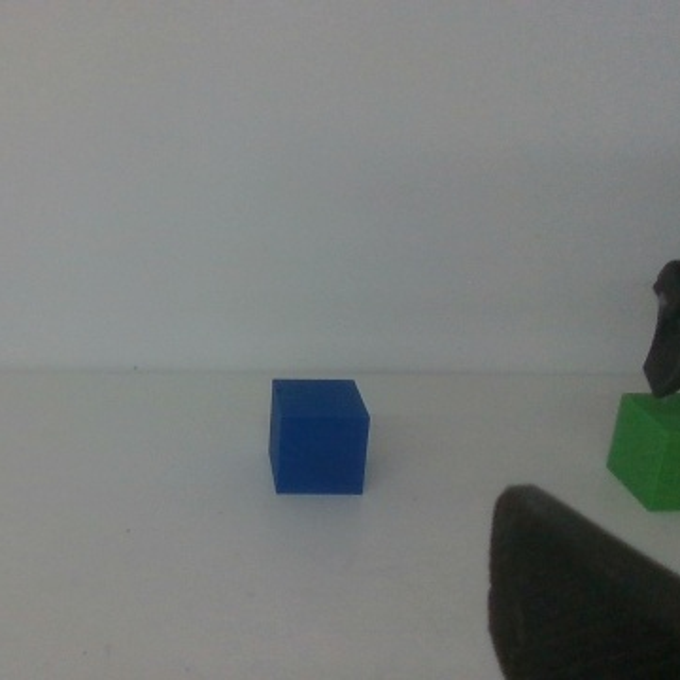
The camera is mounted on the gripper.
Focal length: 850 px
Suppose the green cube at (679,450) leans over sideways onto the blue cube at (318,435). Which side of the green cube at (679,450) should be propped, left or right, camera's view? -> left
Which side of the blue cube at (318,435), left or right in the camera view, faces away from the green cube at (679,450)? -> left
